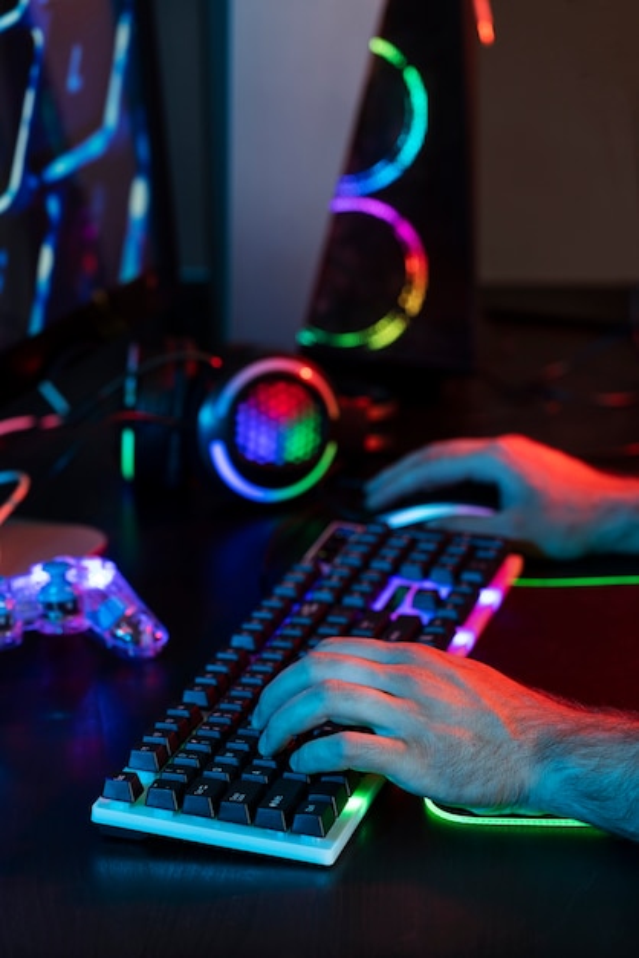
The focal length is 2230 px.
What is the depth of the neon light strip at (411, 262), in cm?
175.5
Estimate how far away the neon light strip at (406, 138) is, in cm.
172.5
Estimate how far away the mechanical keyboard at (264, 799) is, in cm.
122.6
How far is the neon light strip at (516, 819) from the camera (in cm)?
114.9
